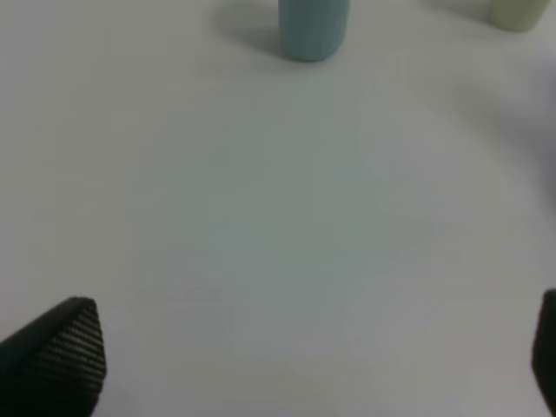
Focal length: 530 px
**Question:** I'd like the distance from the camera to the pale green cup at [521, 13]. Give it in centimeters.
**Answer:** 48.5 centimeters

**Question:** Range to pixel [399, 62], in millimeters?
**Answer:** 482 millimeters

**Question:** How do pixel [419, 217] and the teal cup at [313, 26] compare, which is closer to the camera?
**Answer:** Pixel [419, 217]

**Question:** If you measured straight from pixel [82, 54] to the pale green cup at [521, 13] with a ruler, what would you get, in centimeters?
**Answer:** 40.5 centimeters

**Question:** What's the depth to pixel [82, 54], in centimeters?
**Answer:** 49.5 centimeters

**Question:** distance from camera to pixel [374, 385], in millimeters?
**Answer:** 299 millimeters

